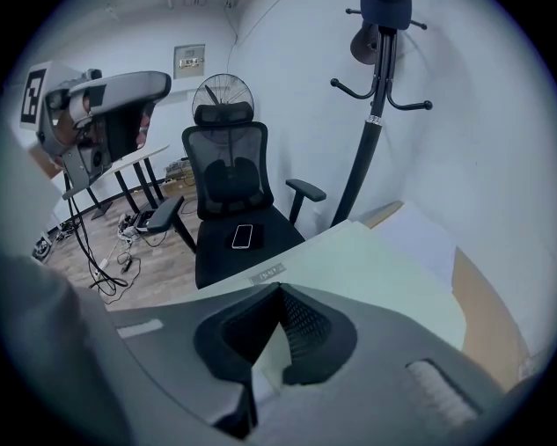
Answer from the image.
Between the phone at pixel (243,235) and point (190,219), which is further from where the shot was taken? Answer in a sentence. Point (190,219) is the more distant one.
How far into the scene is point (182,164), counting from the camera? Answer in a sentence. It's about 1723 millimetres away.
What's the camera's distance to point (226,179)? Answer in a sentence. The camera is 718 millimetres from point (226,179).
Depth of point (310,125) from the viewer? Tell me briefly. Somewhere near 650 millimetres.
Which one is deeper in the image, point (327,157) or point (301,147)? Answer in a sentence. My answer is point (301,147).
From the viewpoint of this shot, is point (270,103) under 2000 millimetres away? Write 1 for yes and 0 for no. 1
